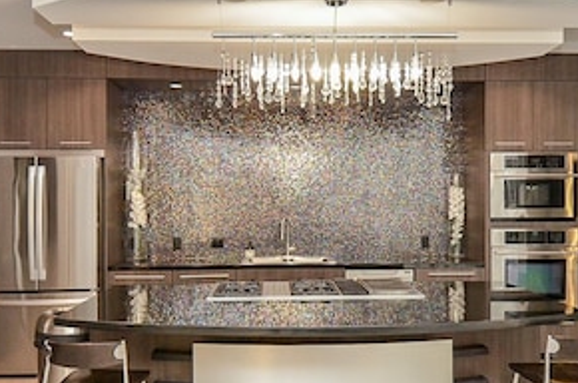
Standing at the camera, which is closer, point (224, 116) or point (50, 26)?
point (50, 26)

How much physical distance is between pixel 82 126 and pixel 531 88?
392 centimetres

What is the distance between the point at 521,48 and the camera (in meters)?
4.64

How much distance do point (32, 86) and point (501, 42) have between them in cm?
378

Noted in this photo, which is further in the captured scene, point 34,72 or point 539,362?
point 34,72

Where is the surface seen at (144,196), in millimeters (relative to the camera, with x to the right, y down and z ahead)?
(-1323, 53, 6126)

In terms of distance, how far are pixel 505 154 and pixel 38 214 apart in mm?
3975

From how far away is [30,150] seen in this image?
570 cm

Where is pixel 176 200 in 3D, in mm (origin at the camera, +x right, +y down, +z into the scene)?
(-1044, 91, 6201)

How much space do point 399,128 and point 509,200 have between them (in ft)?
3.99

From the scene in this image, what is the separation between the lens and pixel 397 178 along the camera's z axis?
6.32 m

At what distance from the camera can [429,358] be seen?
3.18 m

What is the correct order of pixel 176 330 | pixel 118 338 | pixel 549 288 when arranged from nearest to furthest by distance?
pixel 176 330 < pixel 118 338 < pixel 549 288

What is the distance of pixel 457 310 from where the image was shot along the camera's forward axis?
125 inches

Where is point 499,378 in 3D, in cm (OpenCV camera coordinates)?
(109, 97, 342)

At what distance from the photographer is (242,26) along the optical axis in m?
4.06

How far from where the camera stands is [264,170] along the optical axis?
6.24 metres

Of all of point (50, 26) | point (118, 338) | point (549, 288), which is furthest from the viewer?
point (549, 288)

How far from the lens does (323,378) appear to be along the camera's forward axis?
3098 millimetres

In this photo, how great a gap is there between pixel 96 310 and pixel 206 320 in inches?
26.8

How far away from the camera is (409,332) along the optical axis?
9.08 feet

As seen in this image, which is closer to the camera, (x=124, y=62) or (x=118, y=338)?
(x=118, y=338)

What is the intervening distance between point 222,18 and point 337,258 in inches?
116
